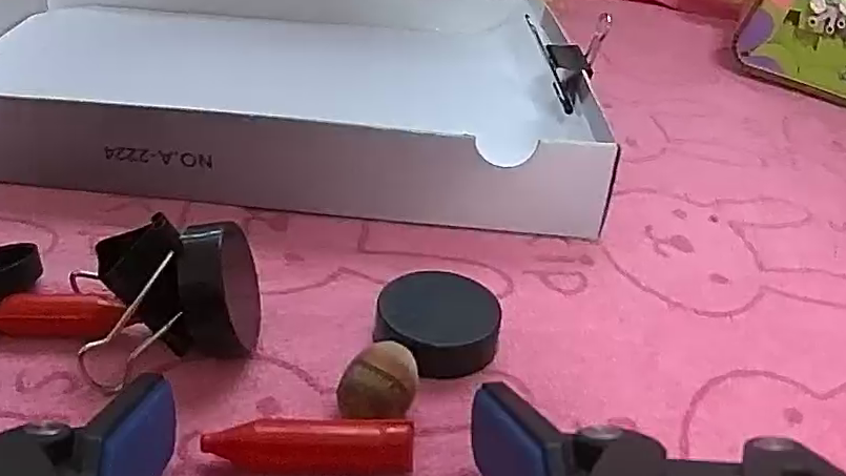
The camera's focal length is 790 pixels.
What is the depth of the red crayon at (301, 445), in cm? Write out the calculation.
True size ≈ 4.6 cm
Edge pixels: (200, 444), (412, 448)
Apparent size = √((412 - 200)² + (448 - 444)²) = 212 px
Depth = focal length × true size / apparent size = 790 × 4.6 / 212 = 17.1 cm
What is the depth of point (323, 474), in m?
0.166
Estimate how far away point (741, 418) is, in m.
0.181
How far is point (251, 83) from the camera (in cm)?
36.0
